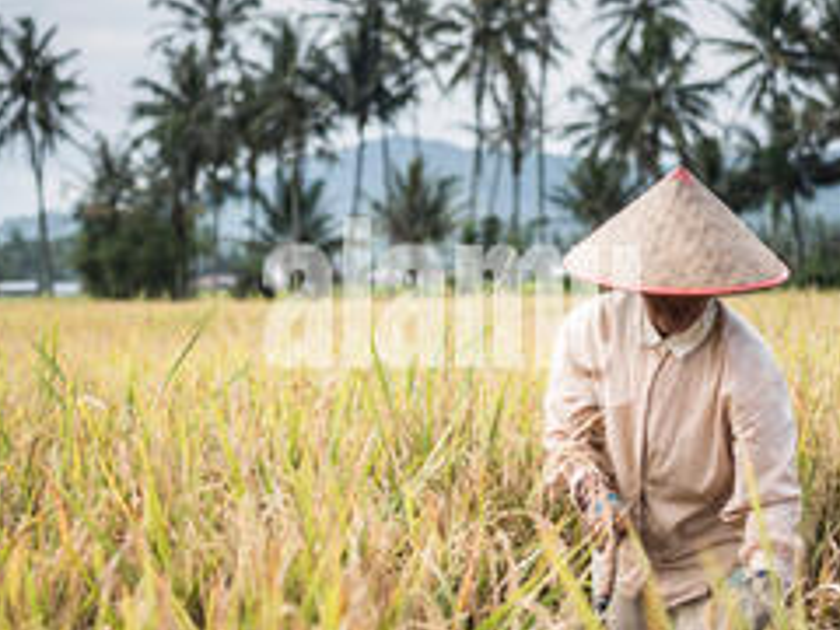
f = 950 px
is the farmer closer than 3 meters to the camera yes
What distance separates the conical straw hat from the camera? 1.78 meters
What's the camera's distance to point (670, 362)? 1.93 meters
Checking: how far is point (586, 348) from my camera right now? 2.00 meters
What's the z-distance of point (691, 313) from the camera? 1.89 meters
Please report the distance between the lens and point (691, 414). 1.92 meters
